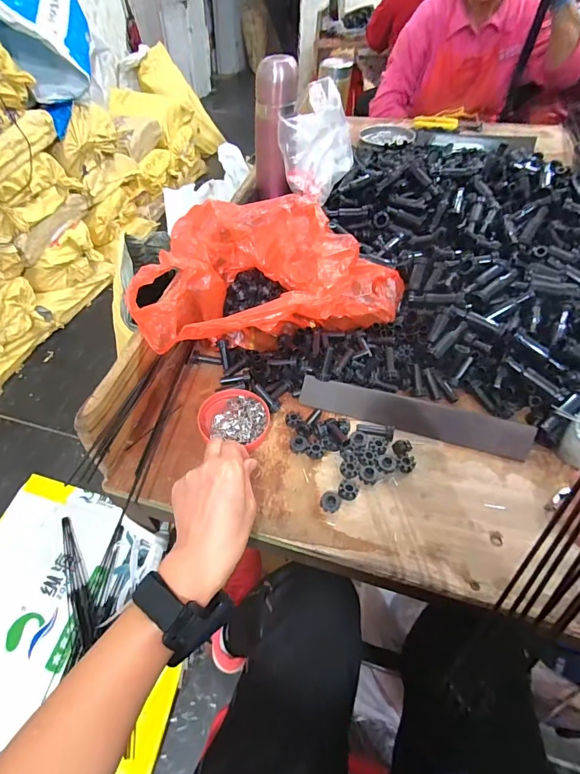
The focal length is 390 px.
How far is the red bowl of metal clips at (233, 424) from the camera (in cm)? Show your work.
Opposite edges: (197, 420), (270, 420)
True size ~ 8.6 cm
Size in pixels = 270 - 197 = 73 px
Depth = focal length * true size / size in pixels = 390 * 8.6 / 73 = 45.9 cm
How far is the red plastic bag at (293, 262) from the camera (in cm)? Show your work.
Opposite edges: (125, 303), (403, 281)
True size ~ 34.9 cm
Size in pixels = sqrt((403 - 125)**2 + (303 - 281)**2) = 279 px
Depth = focal length * true size / size in pixels = 390 * 34.9 / 279 = 48.8 cm
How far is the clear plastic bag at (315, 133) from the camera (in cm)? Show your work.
Opposite edges: (308, 86), (331, 191)
True size ~ 17.5 cm
Size in pixels = sqrt((331 - 308)**2 + (191 - 86)**2) = 107 px
Depth = focal length * true size / size in pixels = 390 * 17.5 / 107 = 63.8 cm
